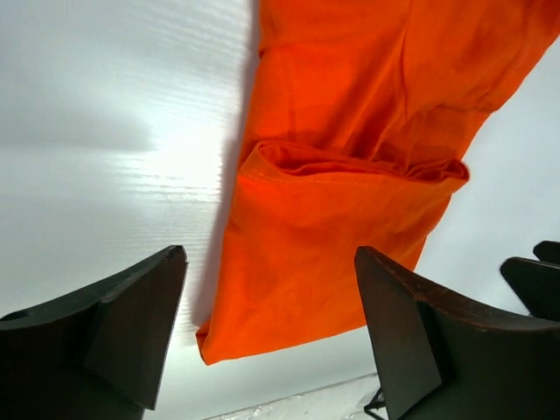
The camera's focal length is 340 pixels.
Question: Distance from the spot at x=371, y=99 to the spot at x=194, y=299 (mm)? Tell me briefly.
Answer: Roughly 178 millimetres in a straight line.

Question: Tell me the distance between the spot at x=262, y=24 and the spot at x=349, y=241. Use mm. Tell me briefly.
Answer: Best guess: 141 millimetres.

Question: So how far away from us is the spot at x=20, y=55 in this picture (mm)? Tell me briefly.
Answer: The camera is 134 millimetres from the spot at x=20, y=55.

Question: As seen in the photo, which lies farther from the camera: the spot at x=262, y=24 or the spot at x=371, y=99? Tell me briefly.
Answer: The spot at x=371, y=99 is more distant.

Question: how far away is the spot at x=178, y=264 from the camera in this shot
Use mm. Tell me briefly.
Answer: 139 millimetres or so.

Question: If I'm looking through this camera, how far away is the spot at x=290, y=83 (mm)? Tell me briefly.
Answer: 177 millimetres or so.

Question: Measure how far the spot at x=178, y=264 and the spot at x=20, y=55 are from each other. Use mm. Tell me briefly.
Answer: 103 millimetres

